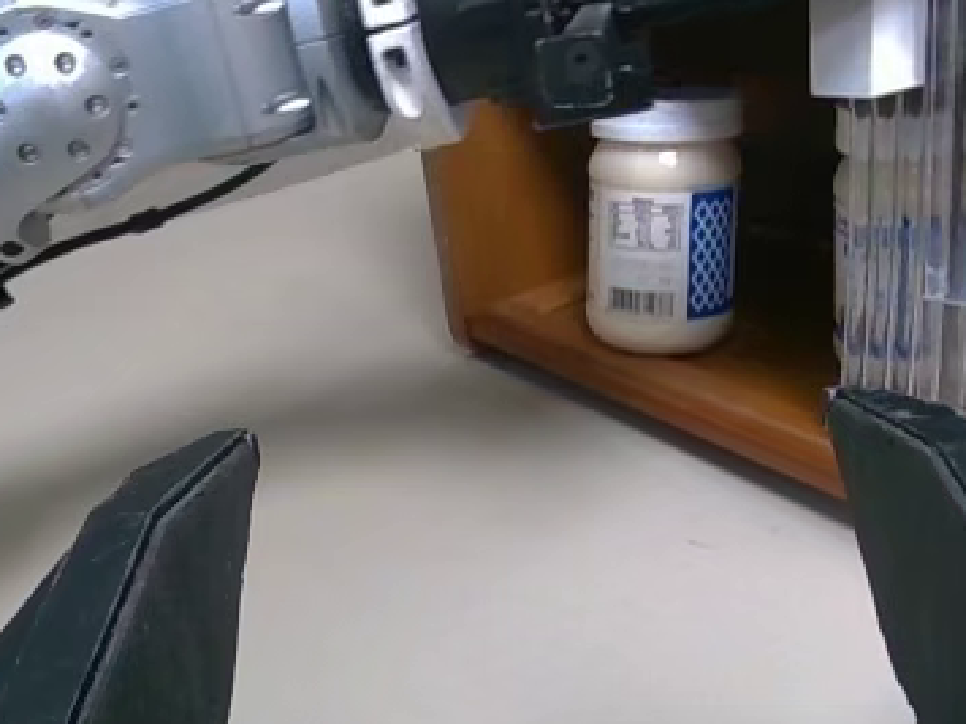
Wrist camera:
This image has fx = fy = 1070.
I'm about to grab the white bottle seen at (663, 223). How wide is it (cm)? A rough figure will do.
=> 5 cm
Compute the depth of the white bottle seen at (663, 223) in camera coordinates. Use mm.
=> 367 mm
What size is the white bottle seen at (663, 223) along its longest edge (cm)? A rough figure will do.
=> 9 cm
